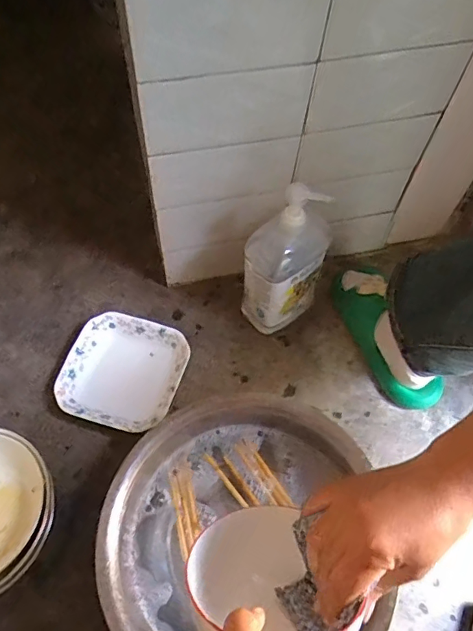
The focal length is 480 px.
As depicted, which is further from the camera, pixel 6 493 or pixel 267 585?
pixel 6 493

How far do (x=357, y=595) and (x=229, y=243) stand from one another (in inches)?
21.58

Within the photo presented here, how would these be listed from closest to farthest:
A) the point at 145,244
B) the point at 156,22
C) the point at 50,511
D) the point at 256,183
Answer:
the point at 156,22
the point at 50,511
the point at 256,183
the point at 145,244

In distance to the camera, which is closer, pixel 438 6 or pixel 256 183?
pixel 438 6

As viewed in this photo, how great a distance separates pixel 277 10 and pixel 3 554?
0.695 meters

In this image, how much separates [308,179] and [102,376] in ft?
1.440

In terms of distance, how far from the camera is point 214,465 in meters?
0.654

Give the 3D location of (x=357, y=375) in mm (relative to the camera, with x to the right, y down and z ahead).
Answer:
(195, 97, 776)

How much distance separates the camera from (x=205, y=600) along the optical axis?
1.208 ft

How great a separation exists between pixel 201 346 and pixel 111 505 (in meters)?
0.293

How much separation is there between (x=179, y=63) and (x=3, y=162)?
70.9 centimetres

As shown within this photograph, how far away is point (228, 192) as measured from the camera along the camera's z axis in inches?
26.01

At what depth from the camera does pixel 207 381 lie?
2.516 feet

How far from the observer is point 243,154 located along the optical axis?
0.612 metres

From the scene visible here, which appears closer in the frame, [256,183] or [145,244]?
[256,183]

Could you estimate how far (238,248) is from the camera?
0.784m

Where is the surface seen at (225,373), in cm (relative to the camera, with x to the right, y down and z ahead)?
(-1.7, 9.2, 76.7)

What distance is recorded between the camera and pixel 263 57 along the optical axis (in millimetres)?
495

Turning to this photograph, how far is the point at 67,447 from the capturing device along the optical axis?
0.712m

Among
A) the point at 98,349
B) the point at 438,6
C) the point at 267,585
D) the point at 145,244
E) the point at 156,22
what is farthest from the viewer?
the point at 145,244

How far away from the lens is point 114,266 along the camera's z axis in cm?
86.6

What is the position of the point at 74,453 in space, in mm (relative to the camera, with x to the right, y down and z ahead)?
(-239, 204, 708)

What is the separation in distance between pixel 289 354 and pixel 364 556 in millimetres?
484
